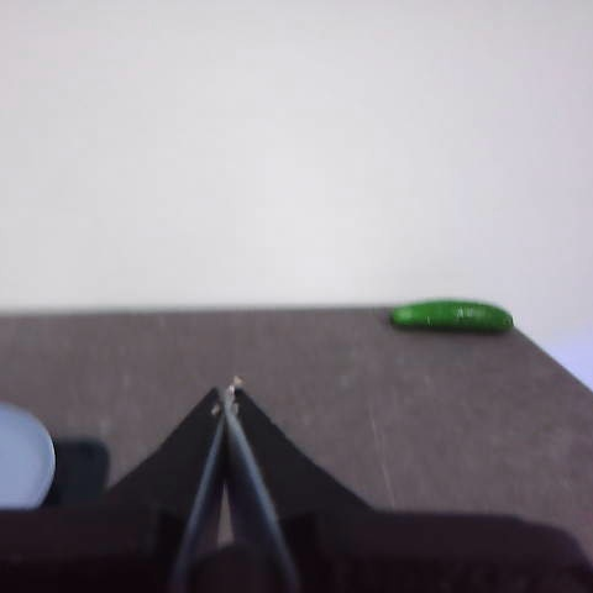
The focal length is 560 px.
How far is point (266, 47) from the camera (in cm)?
69.8
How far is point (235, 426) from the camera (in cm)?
10.8
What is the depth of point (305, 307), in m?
0.851
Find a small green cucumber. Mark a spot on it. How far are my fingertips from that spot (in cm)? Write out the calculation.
Where the fingertips would meet: at (230, 428), depth ~ 12.3 cm
Small green cucumber: at (451, 316), depth ~ 78.4 cm
Forward = object depth - fingertip depth = 78.4 - 12.3 = 66.1 cm
Right of the fingertips ~ 31.5 cm
Down from the fingertips ~ 0.1 cm
Total distance = sqrt(forward**2 + right**2 + down**2) = sqrt(66.1**2 + 31.5**2 + 0.1**2) = 73.2 cm
